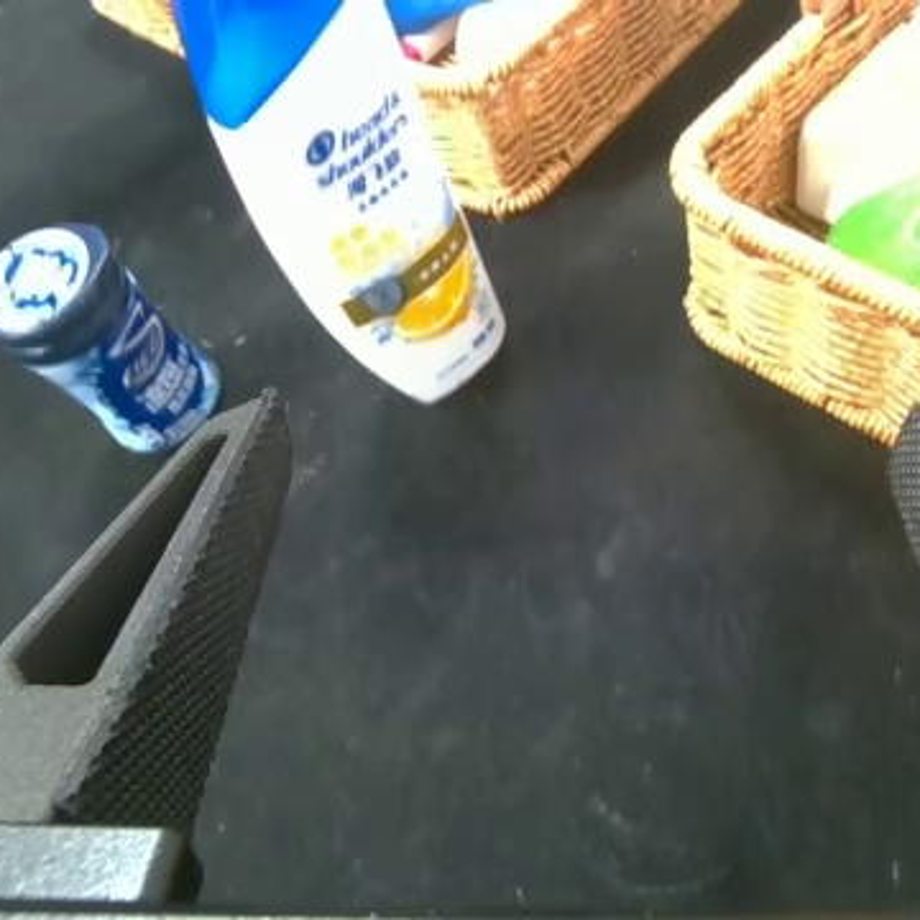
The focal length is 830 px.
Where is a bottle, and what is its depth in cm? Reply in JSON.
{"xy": [305, 88], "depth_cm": 20.8}
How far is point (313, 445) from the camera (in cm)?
31.6
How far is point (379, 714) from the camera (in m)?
0.260
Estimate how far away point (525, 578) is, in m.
0.270
